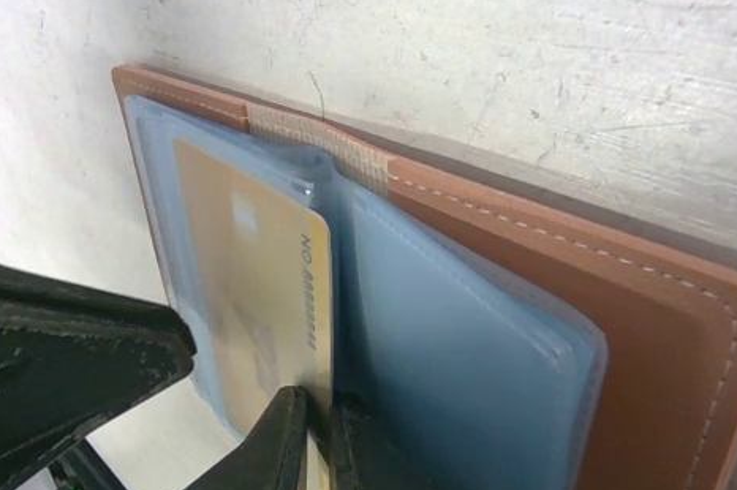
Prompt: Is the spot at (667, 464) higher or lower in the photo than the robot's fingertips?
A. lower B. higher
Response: A. lower

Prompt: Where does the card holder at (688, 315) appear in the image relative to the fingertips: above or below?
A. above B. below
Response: A. above

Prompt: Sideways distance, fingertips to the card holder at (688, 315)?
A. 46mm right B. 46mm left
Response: A. 46mm right

